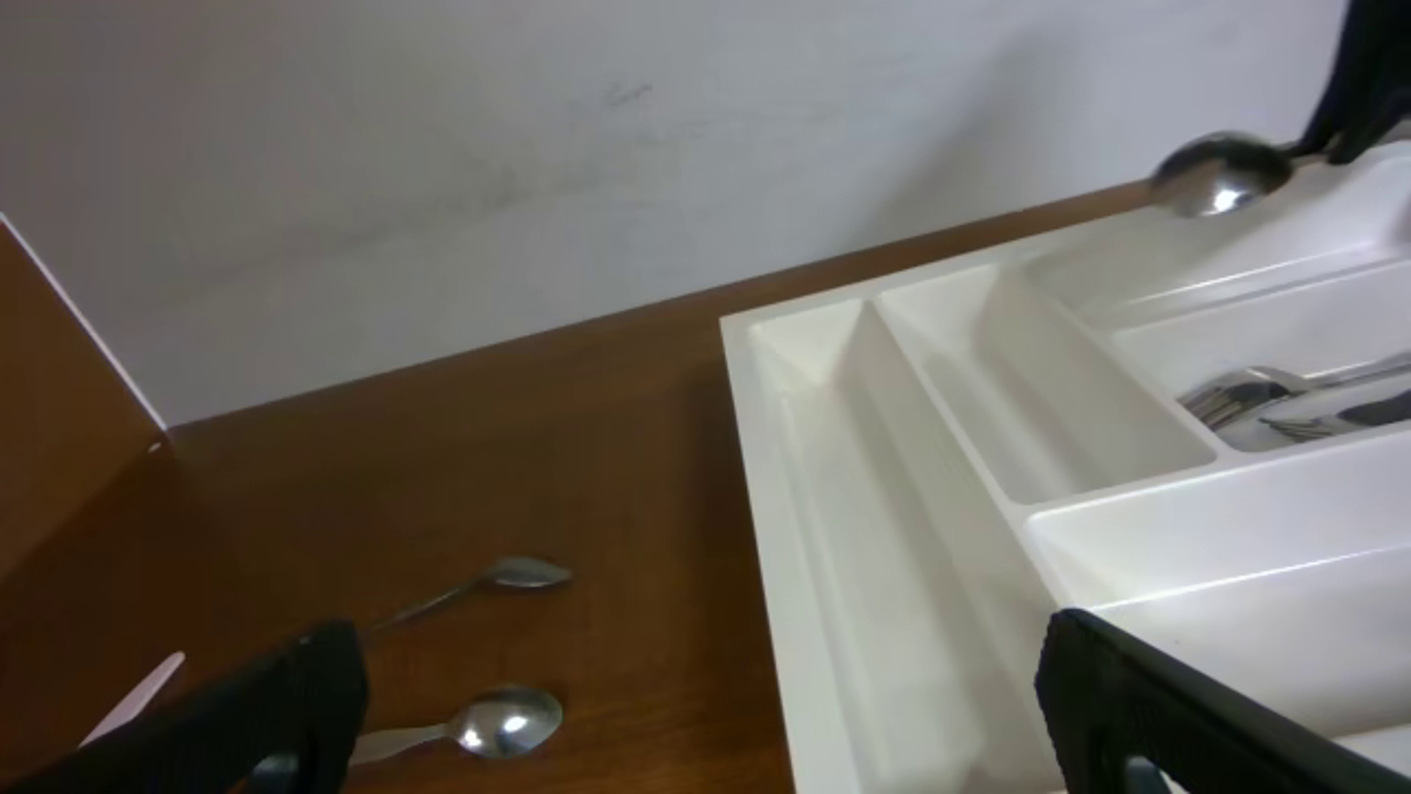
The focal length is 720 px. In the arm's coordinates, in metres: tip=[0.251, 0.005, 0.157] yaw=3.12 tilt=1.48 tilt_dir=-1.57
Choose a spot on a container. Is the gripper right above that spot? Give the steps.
Container: pixel (882, 486)
Going straight down, the gripper lands: below the image
Gap right in the image ≈ 0.050 m
Gap up in the image ≈ 0.225 m
Image right, in the arm's axes = (cos(yaw), sin(yaw)) = (cos(3.12), sin(3.12)) = (-1.000, 0.022)
Image up, in the arm's axes = (-sin(yaw), cos(yaw)) = (-0.022, -1.000)
Move = gap right * image right + gap up * image up = 0.050 * (-1.000, 0.022) + 0.225 * (-0.022, -1.000) = (-0.055, -0.224) m
Target = tip + move = (0.251, 0.005) + (-0.055, -0.224) = (0.196, -0.219) m
Length of the move = sqrt((-0.055)^2 + (-0.224)^2) = 0.231 m
Lined up (within 0.02 m)? 0.231 >= 0.02, so no
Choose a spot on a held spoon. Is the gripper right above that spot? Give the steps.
Held spoon: pixel (1220, 173)
Going straight down, the gripper lands: below the image
Gap right in the image ≈ 0.230 m
Gap up in the image ≈ 0.273 m
Image right, in the arm's axes = (cos(yaw), sin(yaw)) = (cos(3.12), sin(3.12)) = (-1.000, 0.022)
Image up, in the arm's axes = (-sin(yaw), cos(yaw)) = (-0.022, -1.000)
Move = gap right * image right + gap up * image up = 0.230 * (-1.000, 0.022) + 0.273 * (-0.022, -1.000) = (-0.236, -0.268) m
Target = tip + move = (0.251, 0.005) + (-0.236, -0.268) = (0.015, -0.263) m
Length of the move = sqrt((-0.236)^2 + (-0.268)^2) = 0.357 m
Lined up (within 0.02 m)? 0.357 >= 0.02, so no
